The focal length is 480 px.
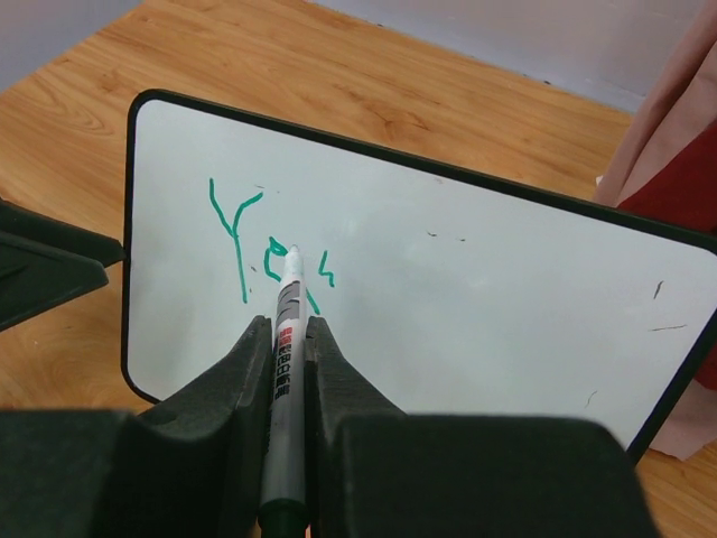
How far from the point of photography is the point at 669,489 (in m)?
0.34

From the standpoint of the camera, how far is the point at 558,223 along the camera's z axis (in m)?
0.21

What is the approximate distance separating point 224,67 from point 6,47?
27.6 centimetres

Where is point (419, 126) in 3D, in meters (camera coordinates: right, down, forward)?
(0.064, -0.153, 0.524)

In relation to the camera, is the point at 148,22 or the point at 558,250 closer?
the point at 558,250

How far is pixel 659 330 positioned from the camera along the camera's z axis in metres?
0.21

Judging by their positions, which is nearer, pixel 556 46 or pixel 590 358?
pixel 590 358

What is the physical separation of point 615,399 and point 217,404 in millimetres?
206

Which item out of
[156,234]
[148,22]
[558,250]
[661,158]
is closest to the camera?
[558,250]

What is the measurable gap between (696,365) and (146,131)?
11.20 inches

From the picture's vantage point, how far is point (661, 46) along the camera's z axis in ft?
1.68

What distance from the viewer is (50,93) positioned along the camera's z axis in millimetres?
538

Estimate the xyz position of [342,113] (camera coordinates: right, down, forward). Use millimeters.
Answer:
(-19, -171, 531)

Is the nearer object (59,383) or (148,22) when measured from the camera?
(59,383)

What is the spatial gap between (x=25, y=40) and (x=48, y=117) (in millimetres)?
142

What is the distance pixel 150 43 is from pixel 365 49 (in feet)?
0.92

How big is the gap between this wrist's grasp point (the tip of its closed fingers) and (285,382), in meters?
0.05

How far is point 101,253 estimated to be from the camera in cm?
27.5

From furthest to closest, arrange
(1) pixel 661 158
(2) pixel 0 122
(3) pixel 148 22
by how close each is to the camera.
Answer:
(3) pixel 148 22 → (2) pixel 0 122 → (1) pixel 661 158

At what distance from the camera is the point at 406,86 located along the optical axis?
560mm

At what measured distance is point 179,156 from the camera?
0.25 meters

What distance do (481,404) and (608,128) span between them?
406 millimetres

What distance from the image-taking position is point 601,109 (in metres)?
0.55

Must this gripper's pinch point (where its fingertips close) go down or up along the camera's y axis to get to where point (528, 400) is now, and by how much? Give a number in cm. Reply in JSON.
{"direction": "down", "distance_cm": 4.4}

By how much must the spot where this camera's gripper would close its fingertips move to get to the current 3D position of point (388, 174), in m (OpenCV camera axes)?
(0.034, -0.062, 0.077)

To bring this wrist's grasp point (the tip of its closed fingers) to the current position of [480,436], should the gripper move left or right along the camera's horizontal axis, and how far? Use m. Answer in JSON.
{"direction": "right", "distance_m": 0.029}

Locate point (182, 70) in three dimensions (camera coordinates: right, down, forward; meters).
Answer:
(-0.217, -0.244, 0.568)
